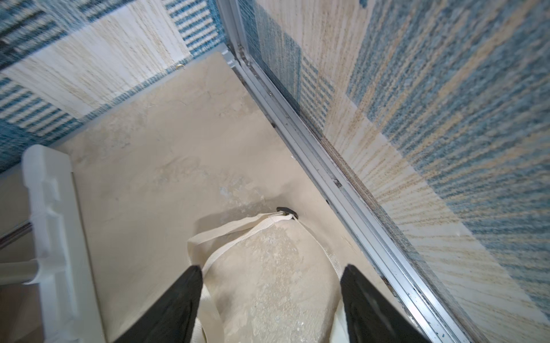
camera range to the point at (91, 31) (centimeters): 29.9
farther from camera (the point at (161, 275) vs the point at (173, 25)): point at (173, 25)
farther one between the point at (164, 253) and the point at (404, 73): point at (164, 253)
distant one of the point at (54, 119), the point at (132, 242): point at (54, 119)
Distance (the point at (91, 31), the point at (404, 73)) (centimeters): 43.0
